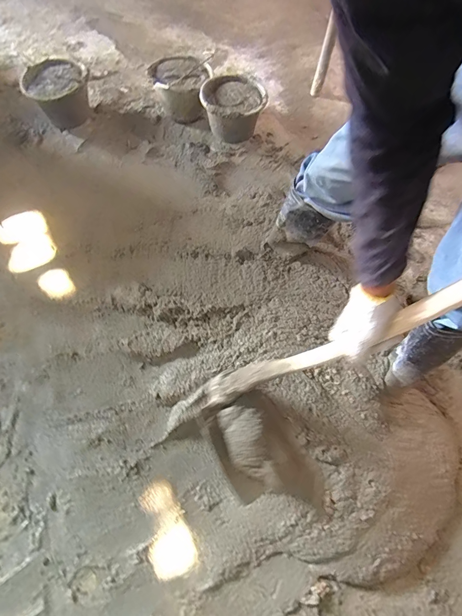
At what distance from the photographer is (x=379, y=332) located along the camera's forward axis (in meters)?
0.509

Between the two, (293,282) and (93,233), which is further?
(93,233)

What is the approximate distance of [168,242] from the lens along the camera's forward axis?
1.053 meters

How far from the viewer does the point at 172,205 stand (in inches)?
46.75

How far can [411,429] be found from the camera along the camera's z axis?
0.840 meters

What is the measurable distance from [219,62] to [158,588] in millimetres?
1986

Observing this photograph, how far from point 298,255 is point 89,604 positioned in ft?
3.266

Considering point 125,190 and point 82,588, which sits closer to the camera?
point 82,588

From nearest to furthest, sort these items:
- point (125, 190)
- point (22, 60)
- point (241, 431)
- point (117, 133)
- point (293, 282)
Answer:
point (241, 431) → point (293, 282) → point (125, 190) → point (117, 133) → point (22, 60)

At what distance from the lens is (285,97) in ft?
4.937

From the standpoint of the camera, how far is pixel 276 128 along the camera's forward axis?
4.632ft

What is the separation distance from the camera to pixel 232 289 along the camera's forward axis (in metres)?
0.954

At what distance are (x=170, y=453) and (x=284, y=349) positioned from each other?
0.396 m

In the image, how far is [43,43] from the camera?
1.642 metres

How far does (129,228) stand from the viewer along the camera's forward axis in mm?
1133

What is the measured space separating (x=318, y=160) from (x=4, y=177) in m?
1.185

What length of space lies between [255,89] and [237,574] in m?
1.530

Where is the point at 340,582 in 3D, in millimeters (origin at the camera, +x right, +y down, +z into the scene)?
(245, 611, 749)

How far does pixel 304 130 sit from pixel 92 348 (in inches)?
46.91

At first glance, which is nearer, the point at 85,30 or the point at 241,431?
the point at 241,431

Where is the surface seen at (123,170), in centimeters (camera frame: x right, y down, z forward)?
(-41.9, -53.5, 130.4)

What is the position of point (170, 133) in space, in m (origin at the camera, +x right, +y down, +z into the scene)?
(-0.248, -0.714, 1.374)

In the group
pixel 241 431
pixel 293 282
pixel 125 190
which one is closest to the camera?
pixel 241 431
